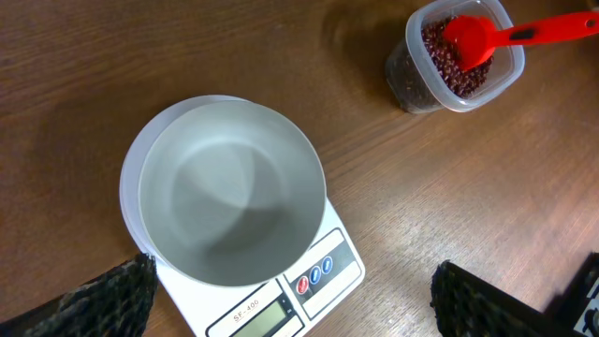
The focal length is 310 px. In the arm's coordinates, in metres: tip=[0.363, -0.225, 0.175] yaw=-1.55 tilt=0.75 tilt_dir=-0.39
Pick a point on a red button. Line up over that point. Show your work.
Red button: at (302, 284)
Spot straight below the gripper: (232, 254)
Gap right in the picture ≈ 0.067 m
Gap up in the picture ≈ -0.027 m
Picture right, in the arm's axes = (cos(yaw), sin(yaw)) = (cos(-1.55), sin(-1.55)) = (0.021, -1.000)
Picture up, in the arm's axes = (-sin(yaw), cos(yaw)) = (1.000, 0.021)
Move = gap right × picture right + gap up × picture up = 0.067 × (0.021, -1.000) + (-0.027) × (1.000, 0.021) = (-0.026, -0.068) m
New position = tip + move = (0.363, -0.225) + (-0.026, -0.068) = (0.337, -0.293) m
Length of the move = √((-0.026)² + (-0.068)²) = 0.073 m
Lined up before moving (within 0.02 m)? 0.073 ≥ 0.02, so no
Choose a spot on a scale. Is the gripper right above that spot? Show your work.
Scale: at (277, 308)
Spot straight below the gripper: (232, 254)
Gap right in the picture ≈ 0.045 m
Gap up in the picture ≈ -0.047 m
Picture right, in the arm's axes = (cos(yaw), sin(yaw)) = (cos(-1.55), sin(-1.55)) = (0.021, -1.000)
Picture up, in the arm's axes = (-sin(yaw), cos(yaw)) = (1.000, 0.021)
Move = gap right × picture right + gap up × picture up = 0.045 × (0.021, -1.000) + (-0.047) × (1.000, 0.021) = (-0.046, -0.046) m
New position = tip + move = (0.363, -0.225) + (-0.046, -0.046) = (0.317, -0.271) m
Length of the move = √((-0.046)² + (-0.046)²) = 0.065 m
Lined up (within 0.02 m)? 0.065 ≥ 0.02, so no
